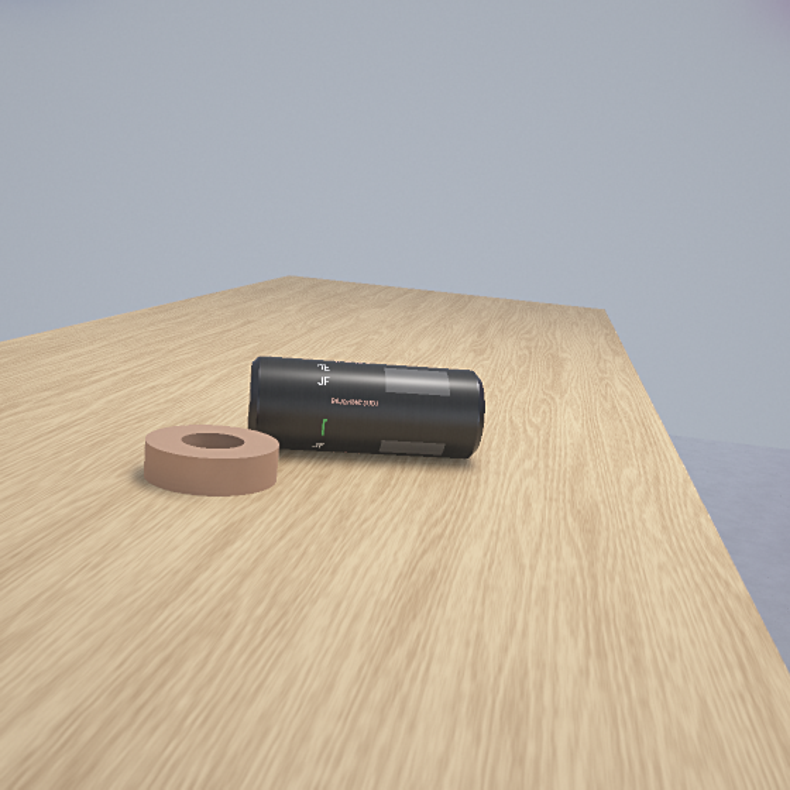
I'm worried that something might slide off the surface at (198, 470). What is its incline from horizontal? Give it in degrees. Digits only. 90
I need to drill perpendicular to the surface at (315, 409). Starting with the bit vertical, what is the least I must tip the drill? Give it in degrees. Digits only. 83
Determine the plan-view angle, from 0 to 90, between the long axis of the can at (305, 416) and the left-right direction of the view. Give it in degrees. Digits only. 8
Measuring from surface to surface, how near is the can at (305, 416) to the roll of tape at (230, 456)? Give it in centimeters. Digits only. 1.1
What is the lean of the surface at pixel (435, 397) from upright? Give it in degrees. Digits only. 32
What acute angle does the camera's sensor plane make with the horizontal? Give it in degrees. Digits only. 79
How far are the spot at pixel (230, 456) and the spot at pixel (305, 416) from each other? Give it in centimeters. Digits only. 7.8
